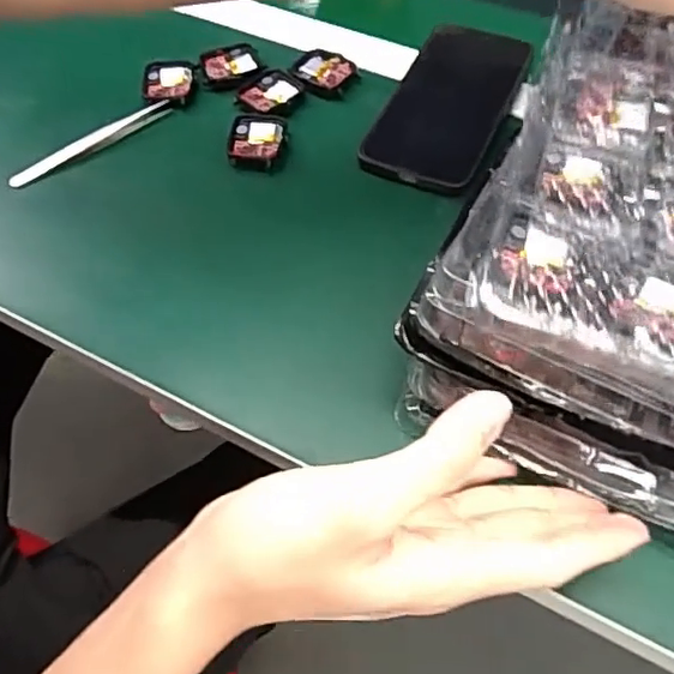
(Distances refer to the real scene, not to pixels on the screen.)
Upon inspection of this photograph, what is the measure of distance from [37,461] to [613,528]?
773 mm

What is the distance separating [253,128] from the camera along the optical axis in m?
0.462

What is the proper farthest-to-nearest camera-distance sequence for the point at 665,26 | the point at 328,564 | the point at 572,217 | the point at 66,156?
1. the point at 66,156
2. the point at 665,26
3. the point at 572,217
4. the point at 328,564

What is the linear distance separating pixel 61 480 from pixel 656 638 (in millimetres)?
756

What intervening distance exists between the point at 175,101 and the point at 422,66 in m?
0.181

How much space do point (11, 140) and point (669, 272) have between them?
427 millimetres

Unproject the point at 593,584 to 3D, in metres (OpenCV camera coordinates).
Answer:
(0.113, 0.110, 0.298)

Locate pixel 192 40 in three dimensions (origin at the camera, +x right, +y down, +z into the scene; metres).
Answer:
(-0.111, -0.229, 0.519)

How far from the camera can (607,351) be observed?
0.911 ft

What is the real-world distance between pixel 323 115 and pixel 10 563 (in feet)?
1.361

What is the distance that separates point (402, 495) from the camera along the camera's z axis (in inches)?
8.93

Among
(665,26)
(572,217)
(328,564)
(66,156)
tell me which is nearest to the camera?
(328,564)

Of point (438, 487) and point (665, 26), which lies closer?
point (438, 487)

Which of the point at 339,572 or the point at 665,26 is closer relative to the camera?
the point at 339,572

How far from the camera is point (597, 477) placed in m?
0.301

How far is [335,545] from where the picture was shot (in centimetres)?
22.6

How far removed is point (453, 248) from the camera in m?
0.294

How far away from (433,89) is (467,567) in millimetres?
346

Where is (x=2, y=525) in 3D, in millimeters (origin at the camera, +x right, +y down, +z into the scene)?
(-263, 149, 530)

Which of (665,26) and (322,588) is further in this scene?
(665,26)

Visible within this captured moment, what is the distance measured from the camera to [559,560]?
25.7cm

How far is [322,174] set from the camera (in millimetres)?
454

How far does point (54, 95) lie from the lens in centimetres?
50.3
